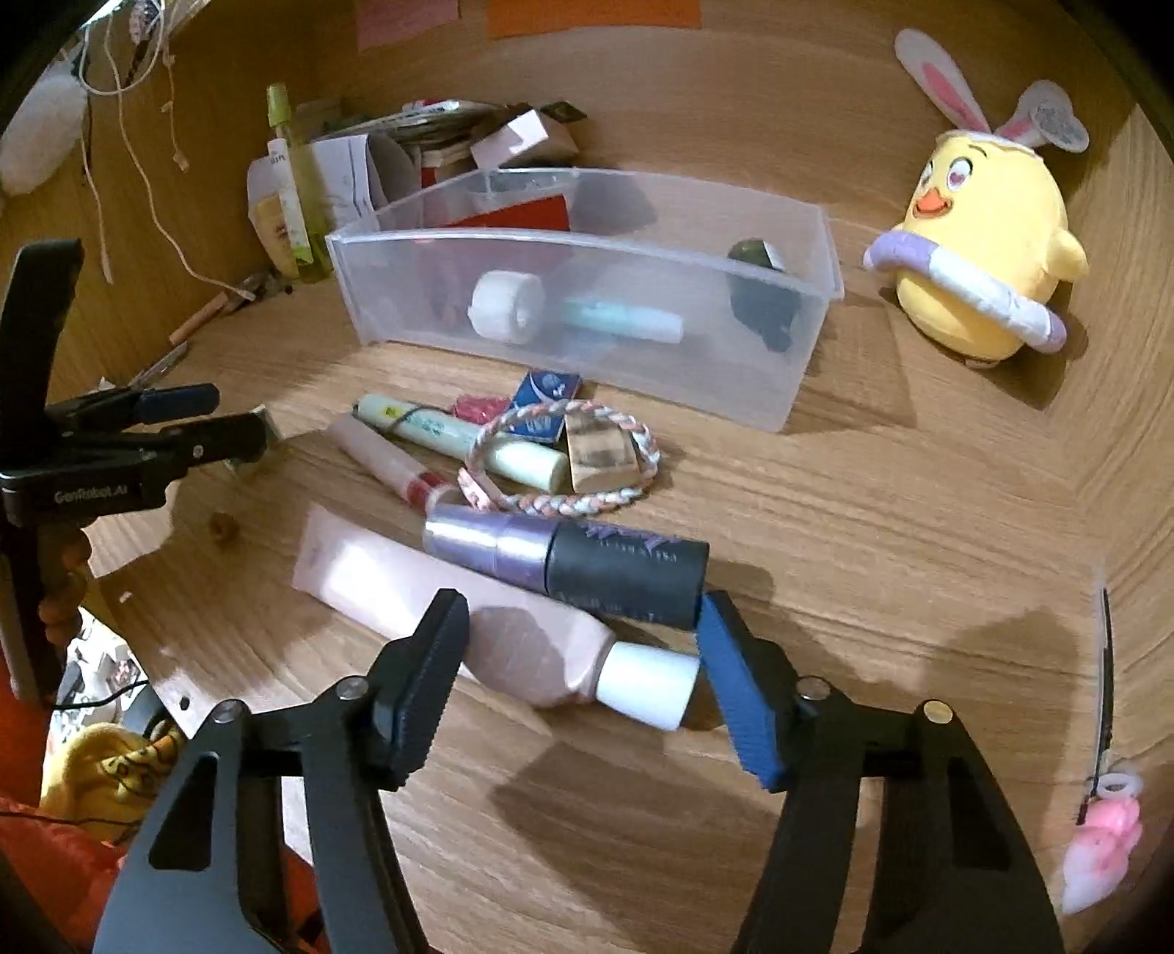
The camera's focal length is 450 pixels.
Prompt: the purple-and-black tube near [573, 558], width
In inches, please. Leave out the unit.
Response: 0.9

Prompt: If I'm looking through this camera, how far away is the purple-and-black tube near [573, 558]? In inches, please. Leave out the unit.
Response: 4.8

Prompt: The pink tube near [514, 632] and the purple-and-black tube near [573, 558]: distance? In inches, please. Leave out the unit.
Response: 1.0

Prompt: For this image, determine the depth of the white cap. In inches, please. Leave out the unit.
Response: 4.0

